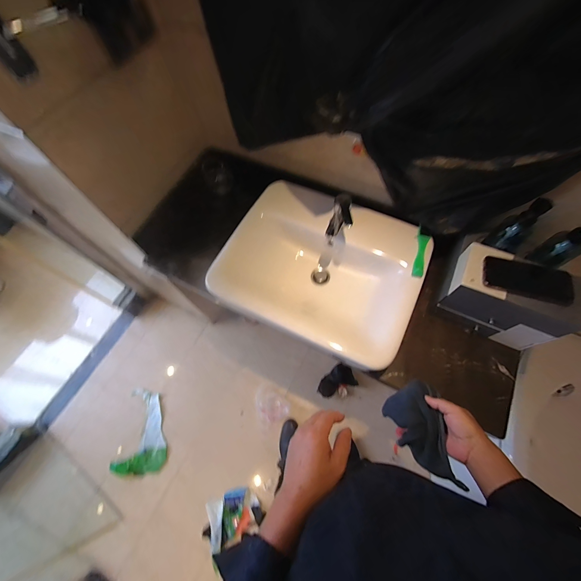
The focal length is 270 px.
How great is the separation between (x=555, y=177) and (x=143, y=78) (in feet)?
3.226

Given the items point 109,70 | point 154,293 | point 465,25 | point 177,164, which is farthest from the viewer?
point 154,293

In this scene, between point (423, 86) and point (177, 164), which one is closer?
point (423, 86)

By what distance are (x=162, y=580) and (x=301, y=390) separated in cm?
97.5

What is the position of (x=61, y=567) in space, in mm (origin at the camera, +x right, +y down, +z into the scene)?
(-1018, 1234, 1201)

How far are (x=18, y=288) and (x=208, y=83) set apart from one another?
2306 mm

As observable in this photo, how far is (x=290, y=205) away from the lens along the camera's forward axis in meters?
0.834

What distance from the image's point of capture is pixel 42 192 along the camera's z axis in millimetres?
996

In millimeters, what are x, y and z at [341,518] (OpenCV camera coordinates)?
(59, 264, 312)

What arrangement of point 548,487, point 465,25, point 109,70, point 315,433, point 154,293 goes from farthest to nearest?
point 154,293
point 548,487
point 109,70
point 465,25
point 315,433

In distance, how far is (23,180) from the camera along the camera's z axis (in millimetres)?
941

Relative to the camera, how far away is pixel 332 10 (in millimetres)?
457

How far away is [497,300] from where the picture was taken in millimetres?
591

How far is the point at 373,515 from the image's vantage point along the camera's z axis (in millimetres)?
293

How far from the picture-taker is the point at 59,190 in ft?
3.372

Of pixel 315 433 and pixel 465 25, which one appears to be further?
pixel 465 25

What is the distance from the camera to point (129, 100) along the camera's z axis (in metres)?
0.709

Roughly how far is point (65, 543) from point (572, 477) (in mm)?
2281

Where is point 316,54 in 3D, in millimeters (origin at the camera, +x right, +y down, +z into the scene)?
(49, -450, 514)

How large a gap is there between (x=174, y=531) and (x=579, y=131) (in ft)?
6.160

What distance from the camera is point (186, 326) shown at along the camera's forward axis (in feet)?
5.382

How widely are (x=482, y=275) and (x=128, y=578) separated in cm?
180.3

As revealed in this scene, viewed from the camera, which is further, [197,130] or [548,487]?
[548,487]
